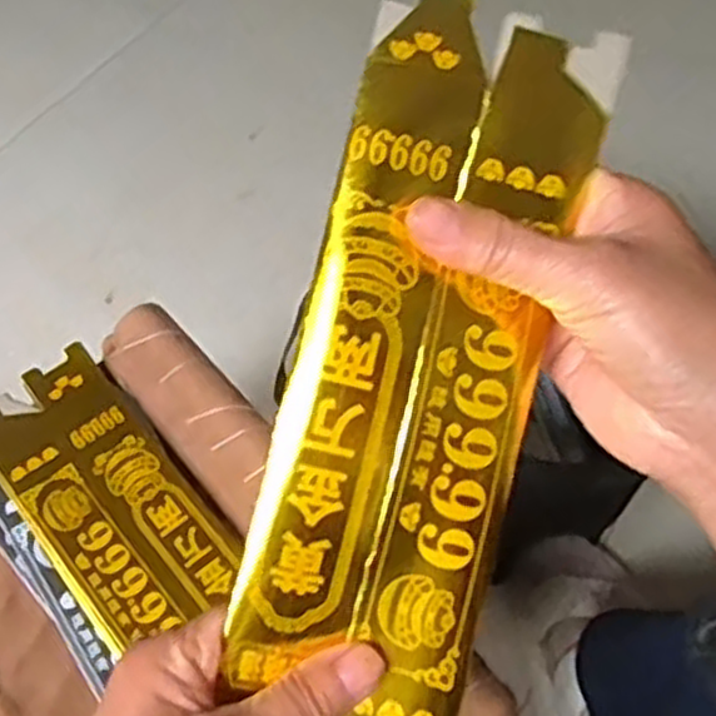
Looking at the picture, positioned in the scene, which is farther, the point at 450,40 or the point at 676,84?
the point at 676,84

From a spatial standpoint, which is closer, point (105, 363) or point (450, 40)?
point (450, 40)

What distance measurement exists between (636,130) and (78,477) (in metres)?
1.09

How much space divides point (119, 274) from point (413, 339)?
0.73 m

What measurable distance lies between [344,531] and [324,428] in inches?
1.38

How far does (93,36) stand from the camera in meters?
1.12

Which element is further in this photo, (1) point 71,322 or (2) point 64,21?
(2) point 64,21

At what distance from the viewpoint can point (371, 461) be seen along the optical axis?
0.30m

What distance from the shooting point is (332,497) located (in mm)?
304

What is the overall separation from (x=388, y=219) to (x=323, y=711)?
0.16 metres

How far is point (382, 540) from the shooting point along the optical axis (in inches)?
12.14

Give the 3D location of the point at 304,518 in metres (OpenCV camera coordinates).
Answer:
(-0.018, 0.053, 0.303)

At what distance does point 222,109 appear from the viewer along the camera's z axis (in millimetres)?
1063

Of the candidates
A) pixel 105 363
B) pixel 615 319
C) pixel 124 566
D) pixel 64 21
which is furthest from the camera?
pixel 64 21

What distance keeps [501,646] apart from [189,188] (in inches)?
23.10

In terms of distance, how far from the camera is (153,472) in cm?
52.9

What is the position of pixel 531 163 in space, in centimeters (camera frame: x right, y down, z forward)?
(5.7, -6.5, 31.0)

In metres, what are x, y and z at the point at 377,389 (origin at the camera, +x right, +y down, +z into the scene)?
(0.006, 0.010, 0.304)

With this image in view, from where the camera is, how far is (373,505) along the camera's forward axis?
30.7 centimetres

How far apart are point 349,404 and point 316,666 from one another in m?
0.09

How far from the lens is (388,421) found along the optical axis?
30.5cm

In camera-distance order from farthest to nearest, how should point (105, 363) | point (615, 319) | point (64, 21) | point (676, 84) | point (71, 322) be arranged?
point (676, 84) → point (64, 21) → point (71, 322) → point (105, 363) → point (615, 319)

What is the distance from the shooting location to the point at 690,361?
28.0cm
